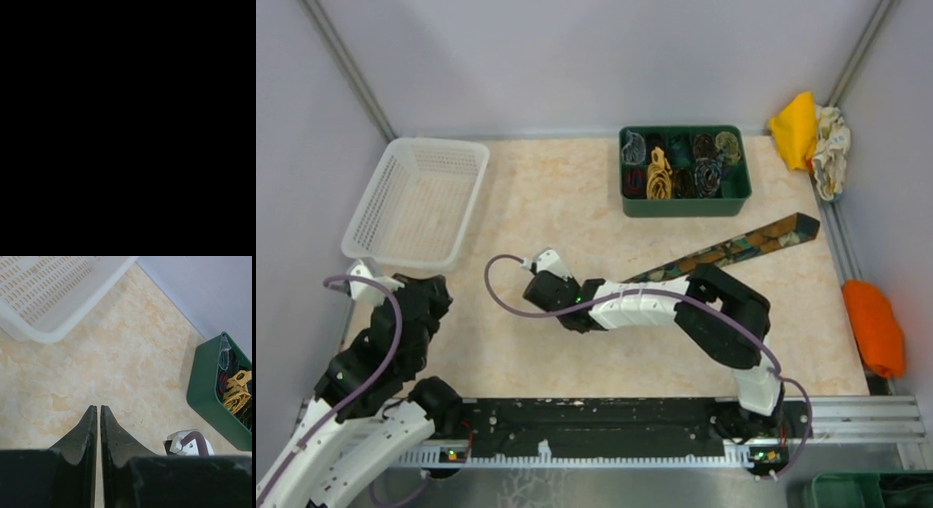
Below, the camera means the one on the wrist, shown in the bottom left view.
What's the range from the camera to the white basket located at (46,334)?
26.6 cm from the camera.

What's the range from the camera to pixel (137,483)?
3.2 cm from the camera.

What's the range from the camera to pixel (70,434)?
9.3 cm from the camera.

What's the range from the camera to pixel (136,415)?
47.6 cm from the camera.

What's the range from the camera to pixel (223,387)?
58.7 cm from the camera.

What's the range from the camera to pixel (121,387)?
46.8 cm from the camera.

